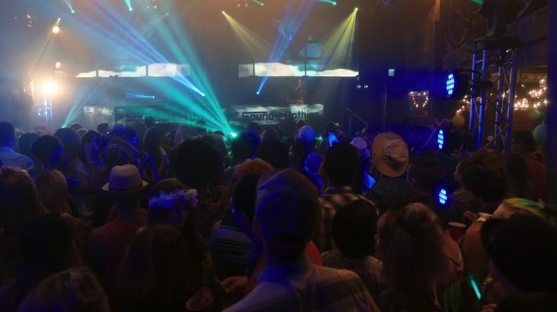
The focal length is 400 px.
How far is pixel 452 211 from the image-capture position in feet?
9.81

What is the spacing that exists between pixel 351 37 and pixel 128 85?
8632mm

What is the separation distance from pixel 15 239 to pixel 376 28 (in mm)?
13765

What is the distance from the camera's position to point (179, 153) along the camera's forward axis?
8.81ft

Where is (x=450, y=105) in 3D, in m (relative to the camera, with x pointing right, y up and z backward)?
(4.96, 1.47, -11.41)

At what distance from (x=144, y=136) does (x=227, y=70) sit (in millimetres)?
11458

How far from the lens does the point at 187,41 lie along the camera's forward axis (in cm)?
1548

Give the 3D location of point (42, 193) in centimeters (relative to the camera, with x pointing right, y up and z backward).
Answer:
(-157, -25, -264)

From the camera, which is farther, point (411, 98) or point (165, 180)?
point (411, 98)

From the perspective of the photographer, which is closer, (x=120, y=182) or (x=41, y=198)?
(x=120, y=182)

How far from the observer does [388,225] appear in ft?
5.65

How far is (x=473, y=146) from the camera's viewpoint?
5.66 metres

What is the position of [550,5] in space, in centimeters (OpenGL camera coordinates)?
(309, 171, -449)

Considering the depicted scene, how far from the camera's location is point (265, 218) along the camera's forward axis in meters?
1.08

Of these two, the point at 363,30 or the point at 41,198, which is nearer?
the point at 41,198

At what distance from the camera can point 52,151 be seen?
3410mm

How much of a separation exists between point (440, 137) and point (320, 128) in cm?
731

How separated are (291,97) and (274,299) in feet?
46.3

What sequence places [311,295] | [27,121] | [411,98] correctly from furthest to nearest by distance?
[411,98]
[27,121]
[311,295]

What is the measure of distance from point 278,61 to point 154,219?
14.1 meters

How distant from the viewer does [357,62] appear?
1482 centimetres

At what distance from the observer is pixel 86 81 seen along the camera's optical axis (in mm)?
14969

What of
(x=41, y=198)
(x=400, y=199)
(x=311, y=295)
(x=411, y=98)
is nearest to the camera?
(x=311, y=295)
